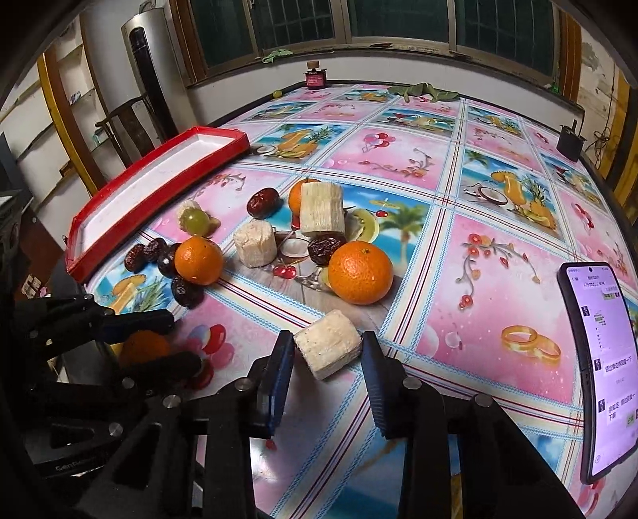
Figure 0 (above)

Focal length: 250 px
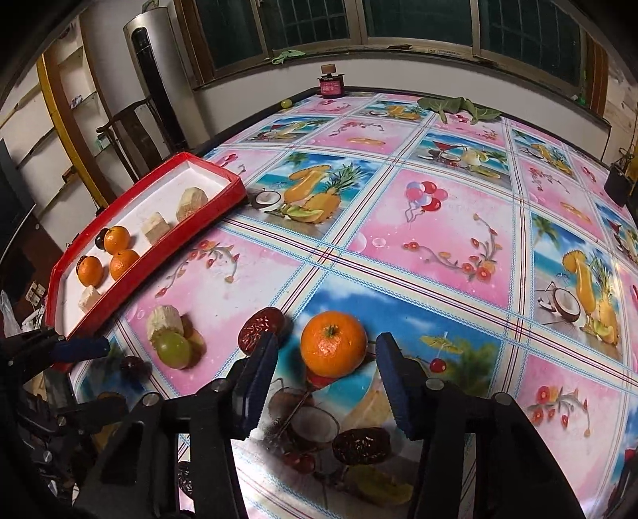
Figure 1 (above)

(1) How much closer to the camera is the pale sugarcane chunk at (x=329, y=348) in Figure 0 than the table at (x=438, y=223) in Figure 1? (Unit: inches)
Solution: 2.9
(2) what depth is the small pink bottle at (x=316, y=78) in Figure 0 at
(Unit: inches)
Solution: 20.4
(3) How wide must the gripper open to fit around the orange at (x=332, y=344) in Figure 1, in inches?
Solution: 1.3
